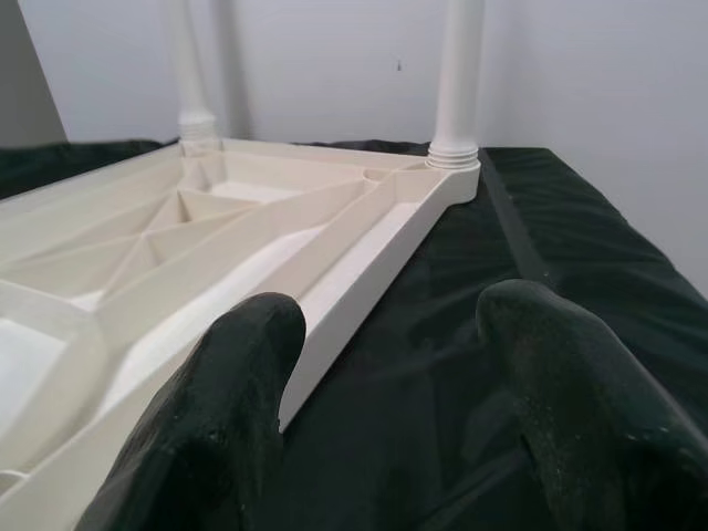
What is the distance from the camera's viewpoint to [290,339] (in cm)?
9.1

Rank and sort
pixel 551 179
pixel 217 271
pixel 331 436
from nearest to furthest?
pixel 331 436 < pixel 217 271 < pixel 551 179

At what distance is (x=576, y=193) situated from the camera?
434 millimetres

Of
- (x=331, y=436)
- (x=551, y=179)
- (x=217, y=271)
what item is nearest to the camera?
(x=331, y=436)

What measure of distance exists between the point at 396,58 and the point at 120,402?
487mm

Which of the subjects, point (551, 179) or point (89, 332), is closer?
point (89, 332)

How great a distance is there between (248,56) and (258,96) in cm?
4.8

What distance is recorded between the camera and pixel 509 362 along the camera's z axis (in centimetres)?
8.5

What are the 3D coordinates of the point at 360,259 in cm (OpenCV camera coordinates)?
(0.4, 0.0, 27.3)

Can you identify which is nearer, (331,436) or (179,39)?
(331,436)

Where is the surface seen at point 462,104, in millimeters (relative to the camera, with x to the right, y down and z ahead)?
(86, -122, 352)

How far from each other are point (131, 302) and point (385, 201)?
0.19 m

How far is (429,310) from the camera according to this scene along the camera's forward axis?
0.27m

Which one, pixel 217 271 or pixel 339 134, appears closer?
pixel 217 271

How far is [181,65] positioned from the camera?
0.49 meters

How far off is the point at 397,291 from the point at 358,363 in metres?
0.07

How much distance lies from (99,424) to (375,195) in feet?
0.78

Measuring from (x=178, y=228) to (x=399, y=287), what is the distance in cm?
15.1

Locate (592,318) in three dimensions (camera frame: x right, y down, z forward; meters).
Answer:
(0.040, 0.010, 0.075)

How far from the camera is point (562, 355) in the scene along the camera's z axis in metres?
0.07

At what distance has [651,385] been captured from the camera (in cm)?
6.2

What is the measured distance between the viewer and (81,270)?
10.58 inches

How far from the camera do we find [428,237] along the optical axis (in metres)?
0.35
